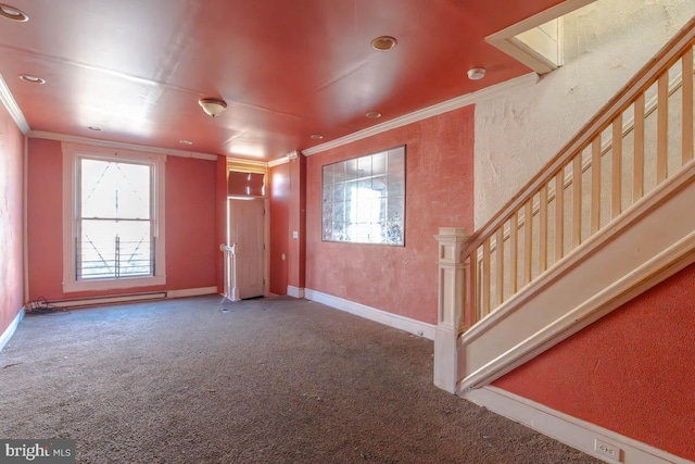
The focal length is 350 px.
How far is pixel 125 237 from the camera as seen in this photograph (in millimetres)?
5949

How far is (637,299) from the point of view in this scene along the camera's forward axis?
1.79 meters

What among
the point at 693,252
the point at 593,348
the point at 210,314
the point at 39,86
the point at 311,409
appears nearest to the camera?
the point at 693,252

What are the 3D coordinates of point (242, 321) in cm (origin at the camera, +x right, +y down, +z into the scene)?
(-144, 122, 475)

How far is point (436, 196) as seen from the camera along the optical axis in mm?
3953

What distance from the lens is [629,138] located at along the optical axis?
2.53 m

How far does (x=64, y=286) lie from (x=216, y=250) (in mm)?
2349

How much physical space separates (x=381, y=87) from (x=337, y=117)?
105 centimetres

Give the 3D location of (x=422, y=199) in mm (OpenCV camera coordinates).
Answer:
(894, -386, 4094)

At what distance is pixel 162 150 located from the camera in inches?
241

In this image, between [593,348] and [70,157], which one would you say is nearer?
[593,348]

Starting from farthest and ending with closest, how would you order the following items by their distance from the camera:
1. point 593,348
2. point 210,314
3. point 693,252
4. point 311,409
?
point 210,314
point 311,409
point 593,348
point 693,252

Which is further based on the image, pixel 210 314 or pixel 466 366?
pixel 210 314

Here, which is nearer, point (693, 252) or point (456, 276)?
point (693, 252)

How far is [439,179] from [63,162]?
5.61m

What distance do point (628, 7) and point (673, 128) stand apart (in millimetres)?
1028

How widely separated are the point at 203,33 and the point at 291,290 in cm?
464

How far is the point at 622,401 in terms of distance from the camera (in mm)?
1849

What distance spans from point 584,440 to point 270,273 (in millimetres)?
5827

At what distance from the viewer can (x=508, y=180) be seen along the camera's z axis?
10.8ft

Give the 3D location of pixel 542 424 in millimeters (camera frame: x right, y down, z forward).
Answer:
(1216, 1199, 2156)

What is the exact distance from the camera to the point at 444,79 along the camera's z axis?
10.5ft

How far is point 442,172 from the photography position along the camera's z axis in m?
3.89
